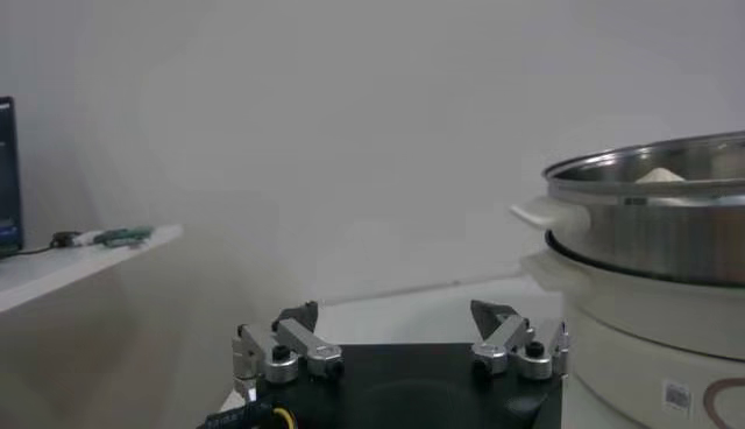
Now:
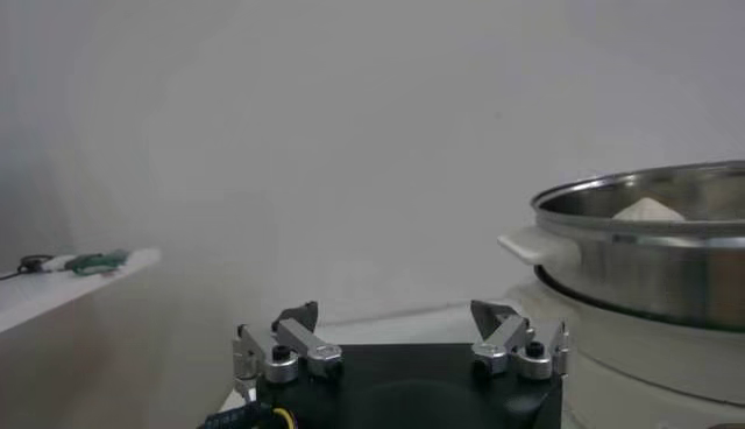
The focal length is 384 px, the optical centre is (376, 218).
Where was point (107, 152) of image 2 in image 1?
[128, 132]
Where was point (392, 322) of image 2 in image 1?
[406, 296]
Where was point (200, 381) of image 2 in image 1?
[221, 353]
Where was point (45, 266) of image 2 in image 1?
[76, 240]
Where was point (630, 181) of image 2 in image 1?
[643, 153]
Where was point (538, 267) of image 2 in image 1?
[548, 234]
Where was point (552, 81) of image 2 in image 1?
[566, 55]
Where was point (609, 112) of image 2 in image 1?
[624, 86]
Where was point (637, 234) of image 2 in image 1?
[646, 197]
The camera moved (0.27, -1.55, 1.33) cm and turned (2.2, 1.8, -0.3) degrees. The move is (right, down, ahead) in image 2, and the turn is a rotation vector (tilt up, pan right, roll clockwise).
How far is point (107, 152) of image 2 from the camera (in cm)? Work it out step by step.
Match in image 1: (128, 132)
Lens distortion: small
With the camera's turn undone = (128, 132) rotated by (-2.2, -1.8, 0.3) degrees = (113, 144)
Disparity in y = 144 − 152 = -8 px, too small to triangulate
Estimated depth ≈ 67.3 cm
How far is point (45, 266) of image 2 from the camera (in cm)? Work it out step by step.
Match in image 1: (76, 240)
Lens distortion: small
With the camera's turn undone = (76, 240) rotated by (-2.2, -1.8, 0.3) degrees = (55, 254)
Disparity in y = 254 − 266 = -12 px
Pixels from centre = 254 − 218 = 36 px
Depth = (focal length × move down − pixels from centre × move ahead) / disparity = (384 × (-1.55) − 36 × 1.33) / (-12) = (-595.2 − 47.88) / (-12) = -643.08 / (-12) = 53.6 cm
